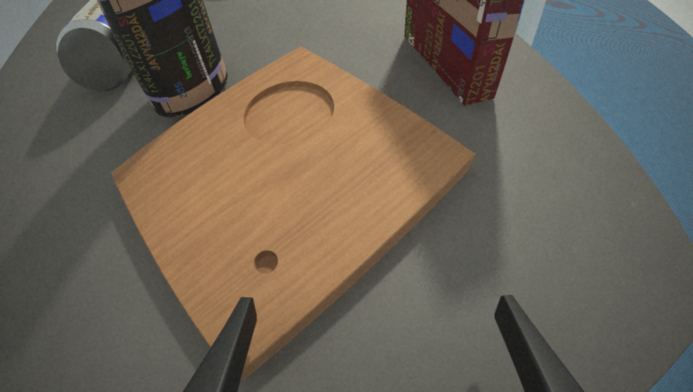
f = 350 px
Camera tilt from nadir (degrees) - 33°
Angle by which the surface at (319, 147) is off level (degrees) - 0°
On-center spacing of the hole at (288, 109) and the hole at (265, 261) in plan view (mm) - 80 mm
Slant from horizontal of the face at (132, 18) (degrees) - 90°
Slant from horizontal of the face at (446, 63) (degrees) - 90°
